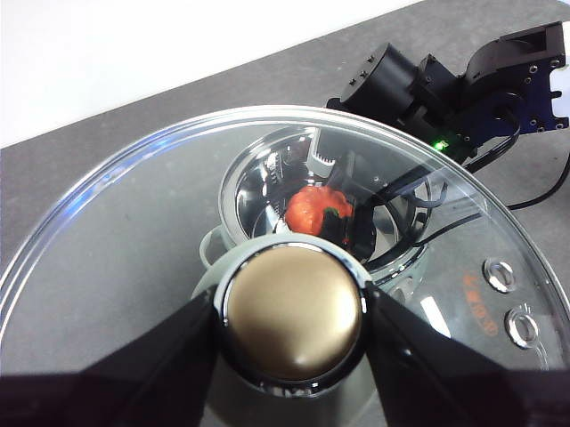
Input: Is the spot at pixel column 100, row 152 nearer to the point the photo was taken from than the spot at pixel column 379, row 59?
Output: no
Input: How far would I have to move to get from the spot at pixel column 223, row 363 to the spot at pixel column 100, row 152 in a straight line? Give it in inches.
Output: 28.3 in
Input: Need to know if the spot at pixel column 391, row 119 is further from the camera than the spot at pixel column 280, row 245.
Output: yes
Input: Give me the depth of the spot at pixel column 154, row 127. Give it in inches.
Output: 30.3 in
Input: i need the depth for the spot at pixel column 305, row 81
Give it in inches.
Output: 32.6 in
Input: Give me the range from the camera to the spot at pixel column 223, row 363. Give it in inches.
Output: 4.6 in
